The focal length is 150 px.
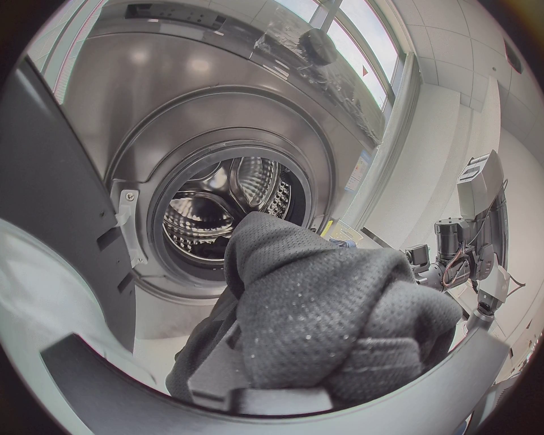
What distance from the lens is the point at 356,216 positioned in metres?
1.861

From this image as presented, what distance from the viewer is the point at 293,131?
20.5 centimetres

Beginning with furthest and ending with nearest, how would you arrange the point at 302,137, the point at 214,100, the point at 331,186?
1. the point at 331,186
2. the point at 302,137
3. the point at 214,100

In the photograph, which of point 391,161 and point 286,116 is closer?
point 286,116

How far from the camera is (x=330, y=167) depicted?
274mm

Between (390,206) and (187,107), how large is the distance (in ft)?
8.135

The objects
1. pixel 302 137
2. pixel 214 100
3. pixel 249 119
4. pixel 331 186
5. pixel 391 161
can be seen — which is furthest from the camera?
pixel 391 161

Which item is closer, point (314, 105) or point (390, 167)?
point (314, 105)

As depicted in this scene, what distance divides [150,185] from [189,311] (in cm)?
33.0

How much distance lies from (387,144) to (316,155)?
1858mm

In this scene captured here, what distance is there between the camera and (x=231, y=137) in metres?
0.170

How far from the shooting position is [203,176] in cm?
43.0

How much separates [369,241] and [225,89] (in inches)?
98.64

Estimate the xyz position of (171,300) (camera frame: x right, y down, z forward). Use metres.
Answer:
(-0.220, 0.184, 0.259)

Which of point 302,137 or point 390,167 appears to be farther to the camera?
point 390,167

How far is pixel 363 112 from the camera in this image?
0.732 feet

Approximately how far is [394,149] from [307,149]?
6.908 ft

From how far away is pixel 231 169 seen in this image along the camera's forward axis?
18.18 inches

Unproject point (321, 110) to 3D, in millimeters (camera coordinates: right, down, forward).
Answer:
(79, -168, 193)

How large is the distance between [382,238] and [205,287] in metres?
2.487

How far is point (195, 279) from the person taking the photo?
268 millimetres

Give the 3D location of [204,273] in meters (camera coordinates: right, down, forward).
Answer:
(-0.152, 0.130, 0.306)

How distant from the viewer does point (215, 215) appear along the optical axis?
0.560 meters
